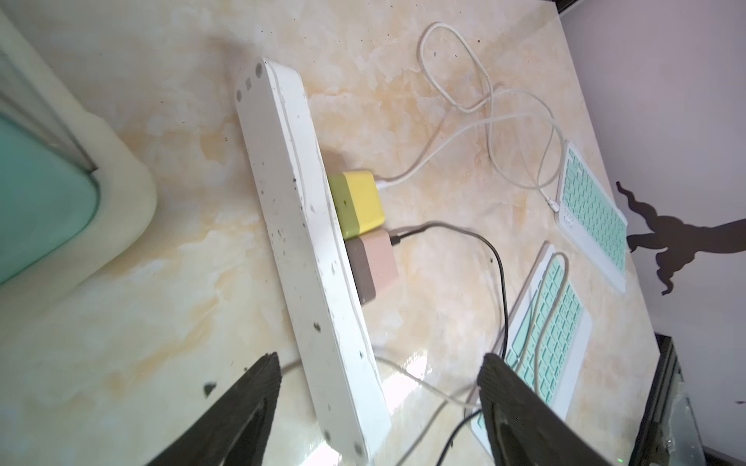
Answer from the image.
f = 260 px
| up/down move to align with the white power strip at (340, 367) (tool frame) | down by 45 millimetres |
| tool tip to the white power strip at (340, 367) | 59 millimetres |
